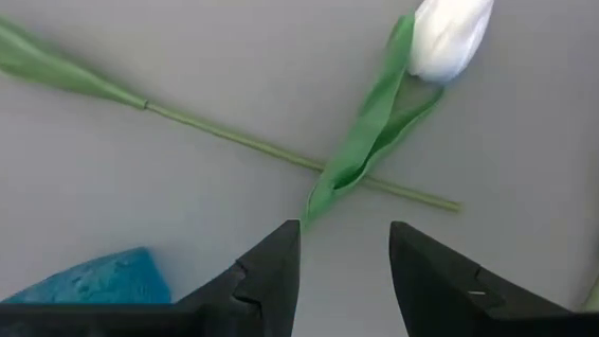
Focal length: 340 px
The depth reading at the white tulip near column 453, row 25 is 132 millimetres.
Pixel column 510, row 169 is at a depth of 167 millimetres.
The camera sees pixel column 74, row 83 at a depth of 179 millimetres.
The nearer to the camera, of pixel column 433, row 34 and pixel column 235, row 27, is pixel column 433, row 34.
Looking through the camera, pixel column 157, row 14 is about 169 millimetres away.
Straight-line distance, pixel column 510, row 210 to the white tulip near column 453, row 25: 101 millimetres.
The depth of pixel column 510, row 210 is 174 millimetres.
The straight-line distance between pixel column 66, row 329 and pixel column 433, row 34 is 146 millimetres.
